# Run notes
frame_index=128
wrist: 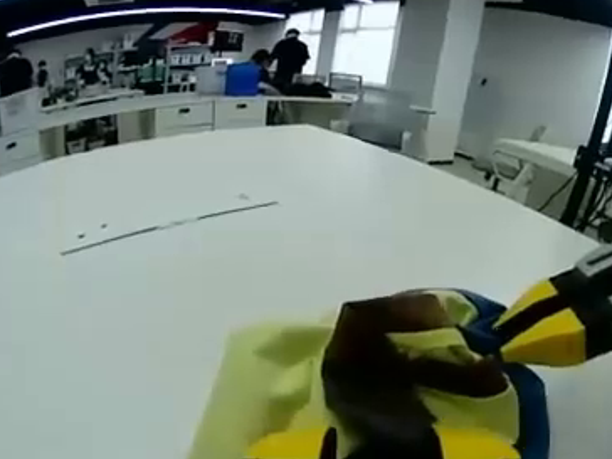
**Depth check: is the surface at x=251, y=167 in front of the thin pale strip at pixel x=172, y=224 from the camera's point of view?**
no

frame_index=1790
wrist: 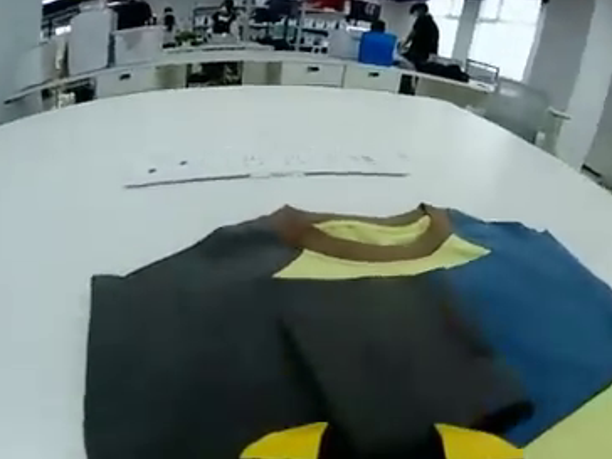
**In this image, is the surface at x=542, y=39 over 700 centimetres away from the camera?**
no

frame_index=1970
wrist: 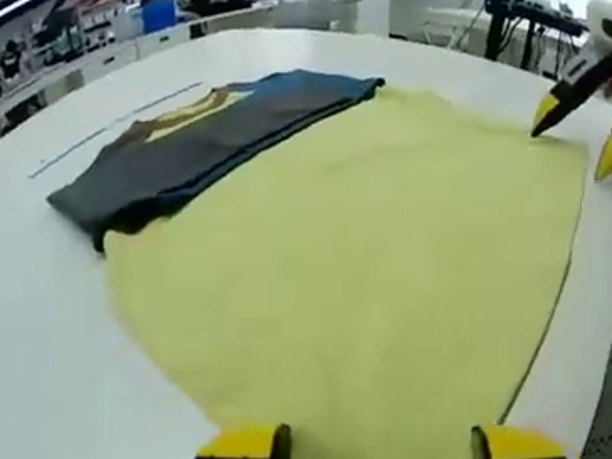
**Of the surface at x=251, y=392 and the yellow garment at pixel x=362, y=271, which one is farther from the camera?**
the yellow garment at pixel x=362, y=271

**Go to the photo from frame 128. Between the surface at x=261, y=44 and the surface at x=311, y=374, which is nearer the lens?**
the surface at x=311, y=374

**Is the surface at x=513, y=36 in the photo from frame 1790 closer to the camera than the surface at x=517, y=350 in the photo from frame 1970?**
no

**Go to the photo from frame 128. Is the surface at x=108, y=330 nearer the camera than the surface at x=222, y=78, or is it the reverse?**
the surface at x=108, y=330

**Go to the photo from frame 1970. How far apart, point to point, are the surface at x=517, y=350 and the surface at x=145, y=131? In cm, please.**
approximately 39 centimetres

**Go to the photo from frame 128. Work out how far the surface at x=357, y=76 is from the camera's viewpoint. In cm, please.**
approximately 435 centimetres

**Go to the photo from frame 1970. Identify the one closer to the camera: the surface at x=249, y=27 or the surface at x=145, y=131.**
the surface at x=145, y=131

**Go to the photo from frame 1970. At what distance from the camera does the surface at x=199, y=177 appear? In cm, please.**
approximately 25 centimetres

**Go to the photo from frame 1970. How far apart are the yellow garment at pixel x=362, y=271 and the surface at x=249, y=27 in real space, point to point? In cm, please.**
approximately 308 centimetres

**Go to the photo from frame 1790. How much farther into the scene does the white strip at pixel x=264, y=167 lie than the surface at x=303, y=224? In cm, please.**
approximately 10 centimetres

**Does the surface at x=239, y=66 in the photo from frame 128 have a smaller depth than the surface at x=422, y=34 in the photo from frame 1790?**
yes

